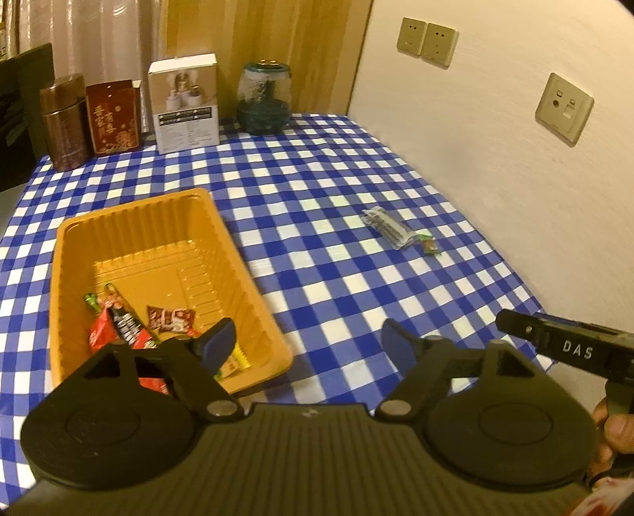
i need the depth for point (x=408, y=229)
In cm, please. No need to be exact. 44 centimeters
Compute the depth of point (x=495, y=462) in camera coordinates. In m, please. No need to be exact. 0.04 meters
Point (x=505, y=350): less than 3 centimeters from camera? No
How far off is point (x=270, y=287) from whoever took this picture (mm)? 351 millimeters
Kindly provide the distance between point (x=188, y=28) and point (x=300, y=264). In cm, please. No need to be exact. 57 centimeters
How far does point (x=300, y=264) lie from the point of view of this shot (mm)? 384 millimeters
